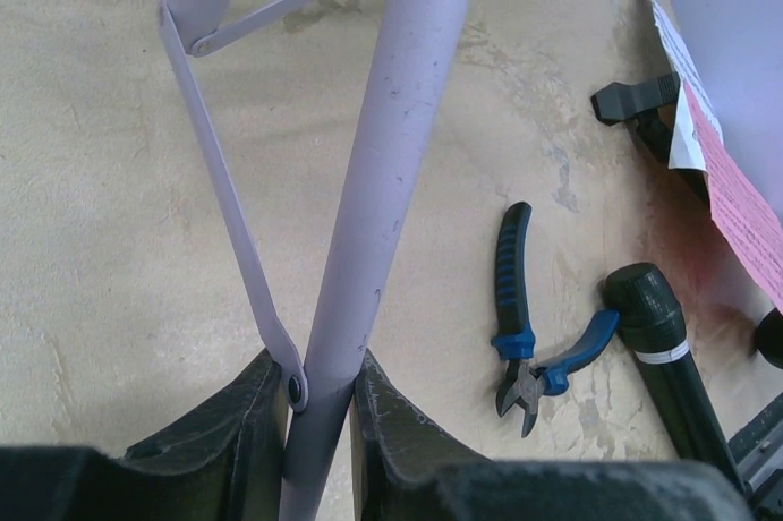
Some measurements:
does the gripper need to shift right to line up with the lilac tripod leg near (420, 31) yes
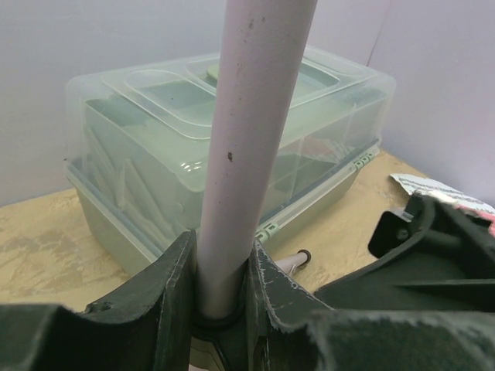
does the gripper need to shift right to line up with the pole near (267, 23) yes
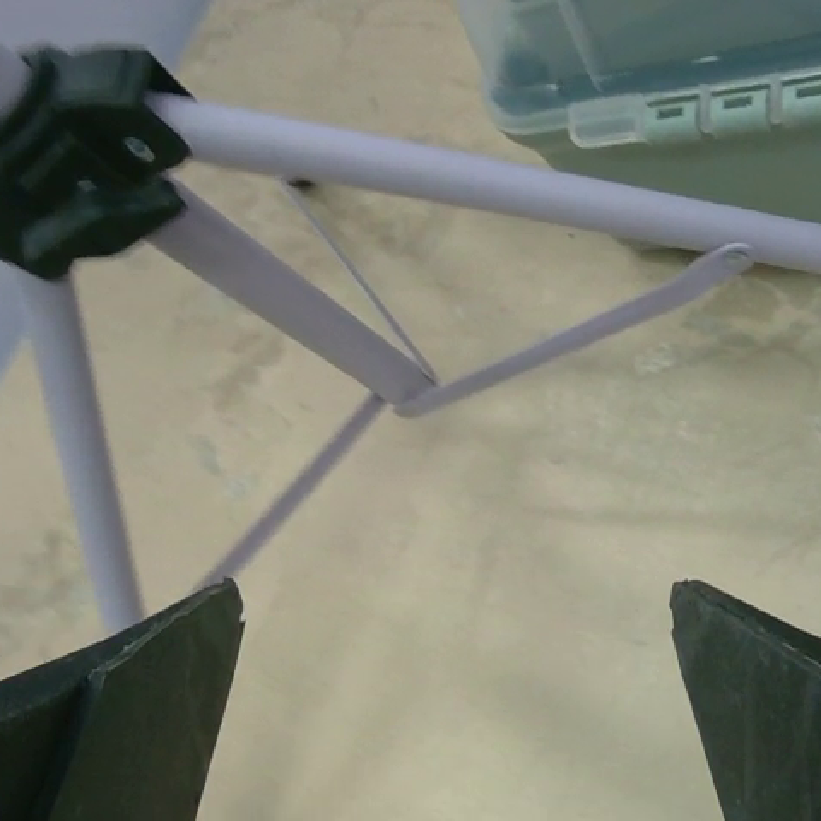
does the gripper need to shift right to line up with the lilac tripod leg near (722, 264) yes
